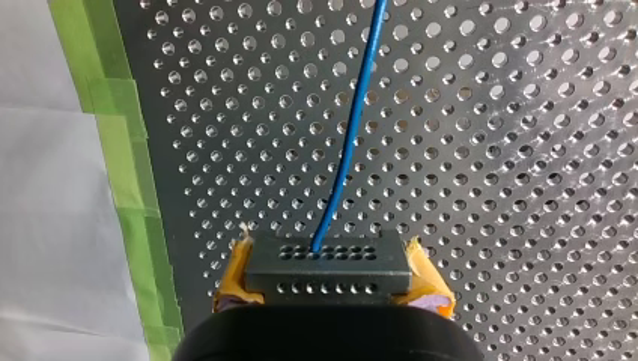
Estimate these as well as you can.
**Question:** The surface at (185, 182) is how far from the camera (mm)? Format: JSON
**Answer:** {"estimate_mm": 363}

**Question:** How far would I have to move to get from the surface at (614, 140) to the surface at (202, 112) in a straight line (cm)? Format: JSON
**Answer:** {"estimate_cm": 27.8}

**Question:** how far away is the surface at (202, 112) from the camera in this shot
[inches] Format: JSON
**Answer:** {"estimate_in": 13.1}

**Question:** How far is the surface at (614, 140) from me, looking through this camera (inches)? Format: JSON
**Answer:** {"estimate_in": 11.3}

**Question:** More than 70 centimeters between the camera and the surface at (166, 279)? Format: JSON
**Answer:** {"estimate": false}

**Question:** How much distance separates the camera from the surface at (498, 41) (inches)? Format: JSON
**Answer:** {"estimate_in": 10.9}

